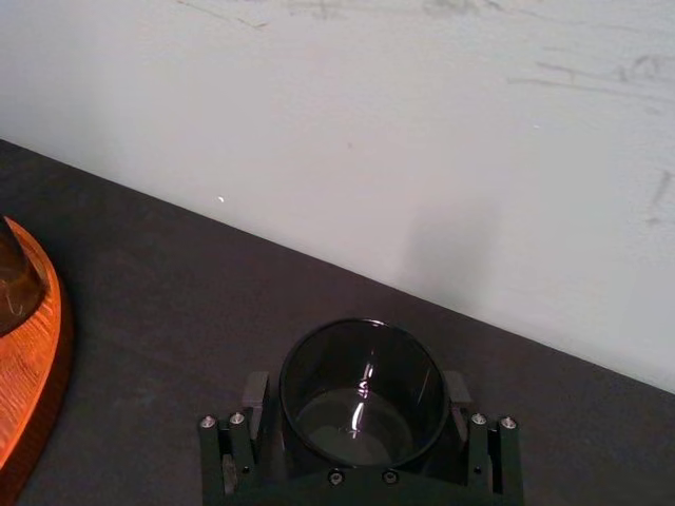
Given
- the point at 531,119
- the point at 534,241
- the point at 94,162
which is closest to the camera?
the point at 531,119

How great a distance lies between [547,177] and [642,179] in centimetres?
4.2

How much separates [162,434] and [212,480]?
9.0cm

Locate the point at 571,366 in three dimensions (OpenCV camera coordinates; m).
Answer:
(0.148, 0.069, 0.264)

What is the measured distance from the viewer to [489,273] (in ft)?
0.890

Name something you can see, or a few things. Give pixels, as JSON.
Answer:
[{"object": "smoked dark glass", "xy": [361, 393]}]

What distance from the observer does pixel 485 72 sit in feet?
0.663

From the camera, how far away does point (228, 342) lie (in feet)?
0.837

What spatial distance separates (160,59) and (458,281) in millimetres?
249

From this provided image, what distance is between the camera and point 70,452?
200 millimetres

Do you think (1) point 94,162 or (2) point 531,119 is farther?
(1) point 94,162

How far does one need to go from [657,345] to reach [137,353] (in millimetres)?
315

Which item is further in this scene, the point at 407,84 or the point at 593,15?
the point at 407,84

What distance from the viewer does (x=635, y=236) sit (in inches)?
8.68

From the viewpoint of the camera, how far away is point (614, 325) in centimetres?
25.7

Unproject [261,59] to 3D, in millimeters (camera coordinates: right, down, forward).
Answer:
(-47, -119, 245)

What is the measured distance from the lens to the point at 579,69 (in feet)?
0.611

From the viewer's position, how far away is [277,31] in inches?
9.07
